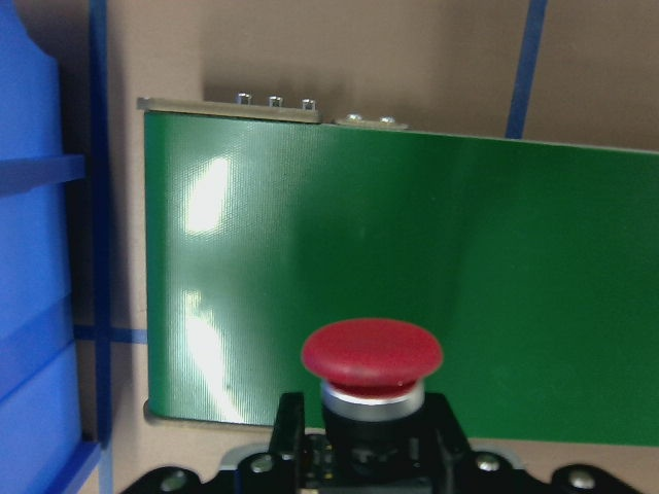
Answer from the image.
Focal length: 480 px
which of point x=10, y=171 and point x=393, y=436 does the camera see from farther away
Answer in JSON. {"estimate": "point x=10, y=171"}
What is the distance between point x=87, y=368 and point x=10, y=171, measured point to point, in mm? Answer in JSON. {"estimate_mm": 153}
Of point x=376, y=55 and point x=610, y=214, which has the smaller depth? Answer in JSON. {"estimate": "point x=610, y=214"}
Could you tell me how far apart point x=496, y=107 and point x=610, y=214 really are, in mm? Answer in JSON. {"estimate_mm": 91}
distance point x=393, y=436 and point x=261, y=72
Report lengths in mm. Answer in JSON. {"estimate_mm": 213}
